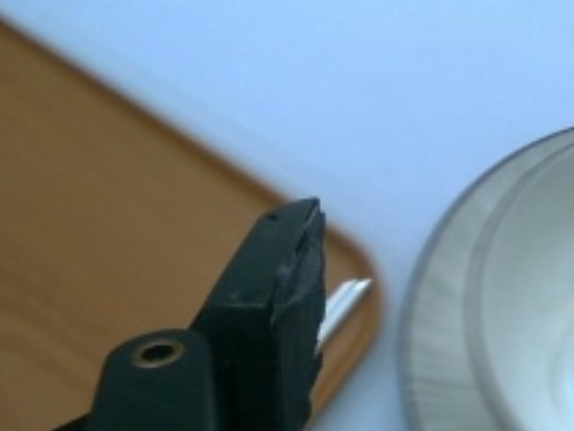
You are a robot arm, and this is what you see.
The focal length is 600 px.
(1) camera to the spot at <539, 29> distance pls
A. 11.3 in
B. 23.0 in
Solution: A.
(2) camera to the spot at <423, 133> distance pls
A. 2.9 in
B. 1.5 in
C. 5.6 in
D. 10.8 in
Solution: D.
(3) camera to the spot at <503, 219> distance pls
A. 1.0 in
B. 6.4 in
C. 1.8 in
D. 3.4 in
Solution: B.
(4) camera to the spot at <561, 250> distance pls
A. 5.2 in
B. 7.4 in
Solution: B.
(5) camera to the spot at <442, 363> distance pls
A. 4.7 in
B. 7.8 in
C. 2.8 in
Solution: B.
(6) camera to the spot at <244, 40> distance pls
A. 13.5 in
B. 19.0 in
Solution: A.
